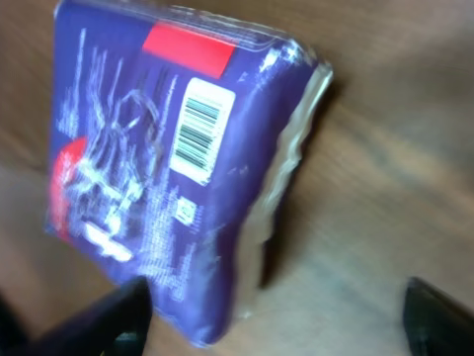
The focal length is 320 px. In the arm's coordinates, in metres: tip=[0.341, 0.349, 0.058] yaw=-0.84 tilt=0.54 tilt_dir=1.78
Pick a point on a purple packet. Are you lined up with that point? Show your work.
Purple packet: at (197, 186)
Where the gripper would land: (338, 230)
Error right in the image ≈ -0.041 m
Error up in the image ≈ 0.026 m
Image right, in the arm's axes = (cos(yaw), sin(yaw)) = (cos(-0.84), sin(-0.84)) = (0.667, -0.745)
Image up, in the arm's axes = (-sin(yaw), cos(yaw)) = (0.745, 0.667)
Move = error right · image right + error up · image up = -0.041 · (0.667, -0.745) + 0.026 · (0.745, 0.667) = (-0.008, 0.048) m
Goal = tip + move = (0.341, 0.349) + (-0.008, 0.048) = (0.333, 0.397) m
Length of the move = √((-0.008)² + 0.048²) = 0.049 m
Lined up (within 0.02 m)? 0.049 ≥ 0.02, so no
